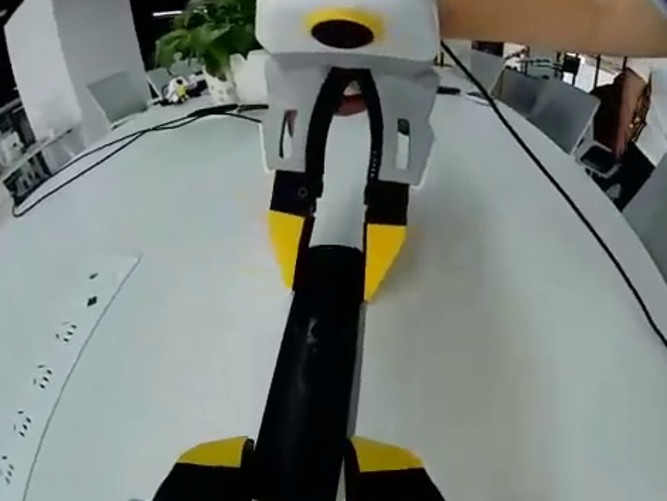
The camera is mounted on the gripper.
Q1. Guess how far the point at <275, 430> is from the lens. Roughly is fine.
A1. around 105 millimeters

Q2. I'd like the distance from the camera to the long black remote control at pixel <315, 365>. Roughly is fine.
A2. around 128 millimeters

Q3. Need the farther of the white table at pixel <513, 394> and the point at <121, 296> from the camera.
A3. the point at <121, 296>

Q4. Please compare the point at <97, 74> and the point at <72, 426> and say which is nearer to the camera.
A4. the point at <72, 426>

Q5. I want to know how far the point at <181, 319> is from the camera. Roughly is fine.
A5. around 174 millimeters

